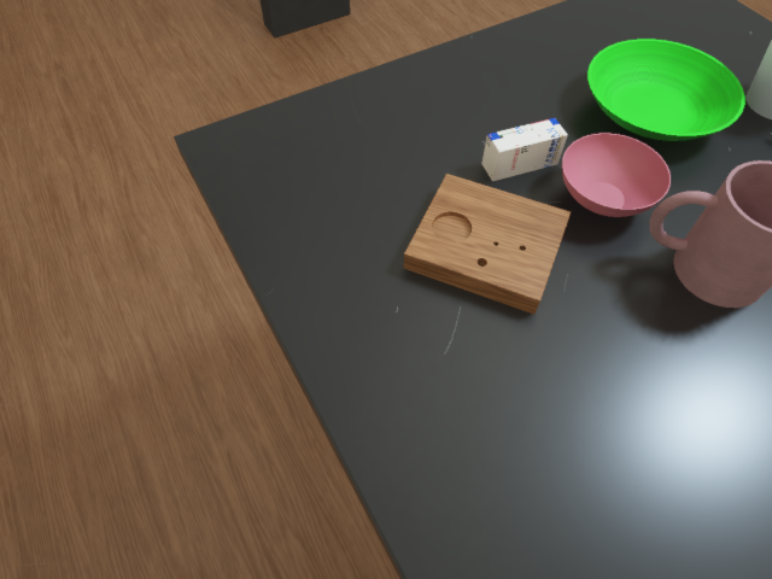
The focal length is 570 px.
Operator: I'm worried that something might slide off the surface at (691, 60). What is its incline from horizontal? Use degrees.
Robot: 55 degrees
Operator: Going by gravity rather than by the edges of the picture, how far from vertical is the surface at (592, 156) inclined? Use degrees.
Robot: 39 degrees
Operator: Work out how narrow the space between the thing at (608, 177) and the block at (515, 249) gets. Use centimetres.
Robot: 1.2 cm
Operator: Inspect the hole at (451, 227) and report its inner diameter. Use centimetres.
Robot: 3.5 cm
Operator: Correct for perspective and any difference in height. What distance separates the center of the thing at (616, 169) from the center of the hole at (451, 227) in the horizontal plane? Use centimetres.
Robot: 15.7 cm
